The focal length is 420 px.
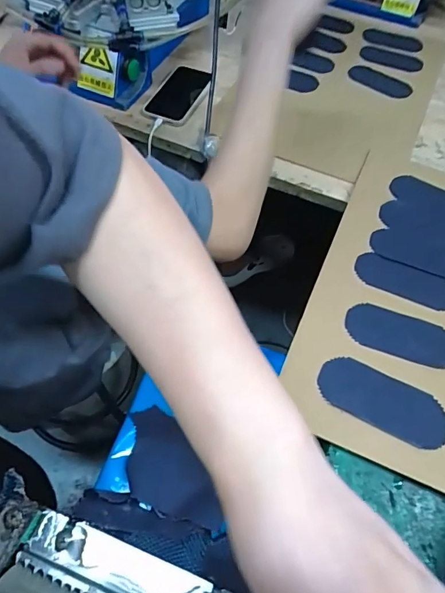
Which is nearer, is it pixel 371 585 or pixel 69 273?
pixel 371 585

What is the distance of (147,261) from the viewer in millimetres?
215

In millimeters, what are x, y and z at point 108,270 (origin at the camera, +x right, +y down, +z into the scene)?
(-60, -14, 221)

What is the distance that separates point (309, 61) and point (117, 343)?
2.117 feet

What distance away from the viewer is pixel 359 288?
0.533 m

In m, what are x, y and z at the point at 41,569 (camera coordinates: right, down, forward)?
(-0.104, 0.157, 0.242)

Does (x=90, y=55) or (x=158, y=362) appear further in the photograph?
(x=90, y=55)

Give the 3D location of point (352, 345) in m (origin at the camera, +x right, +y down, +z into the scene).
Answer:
(0.147, 0.055, 0.474)

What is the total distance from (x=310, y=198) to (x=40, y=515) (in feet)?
1.909

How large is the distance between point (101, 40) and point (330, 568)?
0.730 meters

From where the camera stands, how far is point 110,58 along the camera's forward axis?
0.683 m

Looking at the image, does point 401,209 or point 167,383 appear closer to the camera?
point 167,383

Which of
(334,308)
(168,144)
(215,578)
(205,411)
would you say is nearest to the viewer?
(205,411)

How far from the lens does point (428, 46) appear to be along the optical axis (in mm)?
899

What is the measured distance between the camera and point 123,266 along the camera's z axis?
0.714 ft

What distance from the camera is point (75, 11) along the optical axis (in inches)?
25.85

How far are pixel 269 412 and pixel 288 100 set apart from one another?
26.67 inches

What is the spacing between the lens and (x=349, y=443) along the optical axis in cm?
39.9

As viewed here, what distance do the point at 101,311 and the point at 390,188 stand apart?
569 millimetres

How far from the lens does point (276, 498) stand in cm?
19.3

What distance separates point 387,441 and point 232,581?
0.224 meters

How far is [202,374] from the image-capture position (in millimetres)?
217

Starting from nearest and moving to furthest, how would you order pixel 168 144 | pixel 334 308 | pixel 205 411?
pixel 205 411 < pixel 334 308 < pixel 168 144
